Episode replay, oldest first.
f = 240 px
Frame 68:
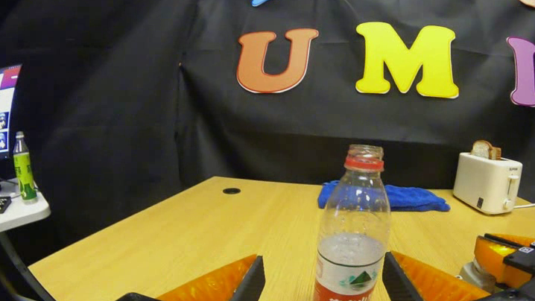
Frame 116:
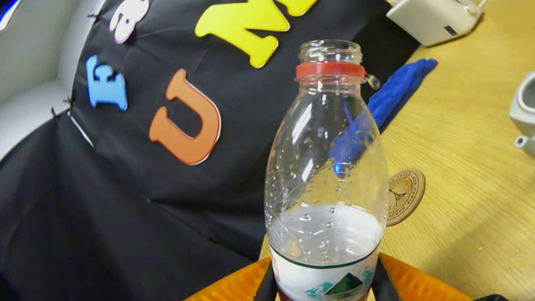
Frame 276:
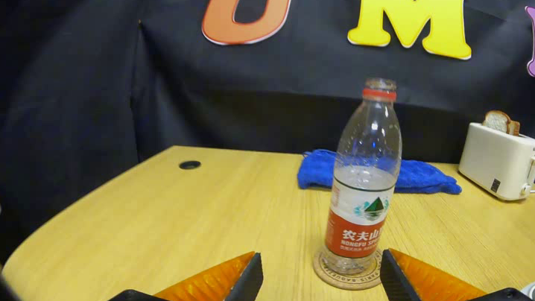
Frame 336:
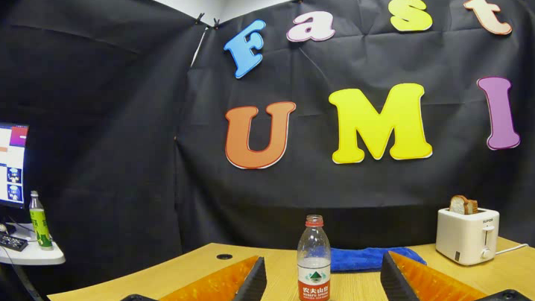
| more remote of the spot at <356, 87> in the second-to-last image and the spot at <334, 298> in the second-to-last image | spot at <356, 87> in the second-to-last image |
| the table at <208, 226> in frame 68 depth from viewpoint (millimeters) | 446 |
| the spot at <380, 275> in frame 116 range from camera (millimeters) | 99 |
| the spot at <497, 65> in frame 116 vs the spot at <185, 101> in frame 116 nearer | spot at <497, 65> in frame 116 |
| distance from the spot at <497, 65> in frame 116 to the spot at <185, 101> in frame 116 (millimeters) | 808 |
